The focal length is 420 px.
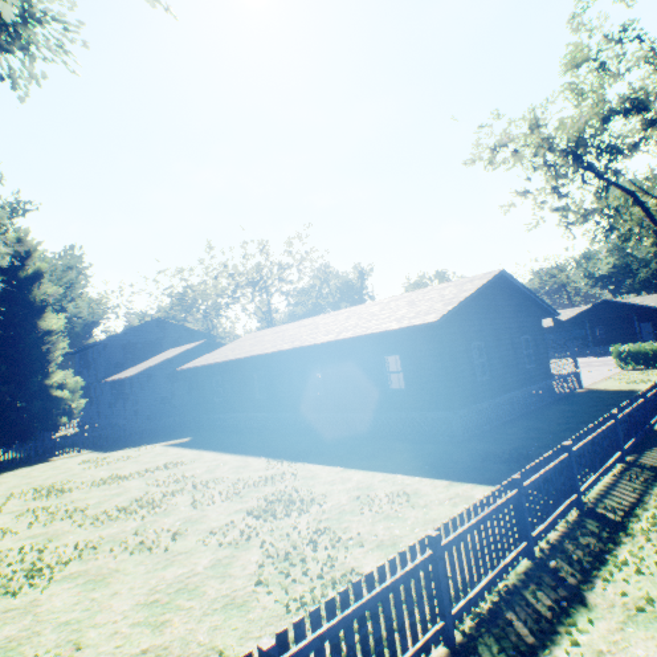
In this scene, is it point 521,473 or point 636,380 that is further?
point 636,380

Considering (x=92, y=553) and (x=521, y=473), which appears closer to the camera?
(x=521, y=473)

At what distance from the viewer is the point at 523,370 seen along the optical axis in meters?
20.9

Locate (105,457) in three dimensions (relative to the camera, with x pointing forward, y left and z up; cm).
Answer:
(2345, 1230, -708)

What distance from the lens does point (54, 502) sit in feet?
48.8

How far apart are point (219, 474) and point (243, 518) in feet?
18.4

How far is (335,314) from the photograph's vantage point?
26184mm

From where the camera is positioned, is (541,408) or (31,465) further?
(31,465)

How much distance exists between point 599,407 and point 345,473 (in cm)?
1279

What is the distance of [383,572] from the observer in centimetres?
476

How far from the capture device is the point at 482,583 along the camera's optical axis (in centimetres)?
597

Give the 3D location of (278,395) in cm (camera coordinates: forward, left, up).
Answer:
(2396, 281, -373)

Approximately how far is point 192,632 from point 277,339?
1953cm

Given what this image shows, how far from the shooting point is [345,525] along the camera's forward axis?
9452 mm

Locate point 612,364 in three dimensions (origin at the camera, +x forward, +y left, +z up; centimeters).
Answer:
(3807, -2511, -317)

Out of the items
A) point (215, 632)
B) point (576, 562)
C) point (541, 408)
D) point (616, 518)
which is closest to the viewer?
point (215, 632)

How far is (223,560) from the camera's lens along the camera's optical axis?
8.45m

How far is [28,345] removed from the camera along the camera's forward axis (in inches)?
1096

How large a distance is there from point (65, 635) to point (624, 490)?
1077 cm

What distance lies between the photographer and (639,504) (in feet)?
28.2

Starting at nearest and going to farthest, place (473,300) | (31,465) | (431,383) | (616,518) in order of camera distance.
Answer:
(616,518) < (431,383) < (473,300) < (31,465)

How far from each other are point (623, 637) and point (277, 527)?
663 centimetres

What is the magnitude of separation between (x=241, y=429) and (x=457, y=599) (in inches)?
891
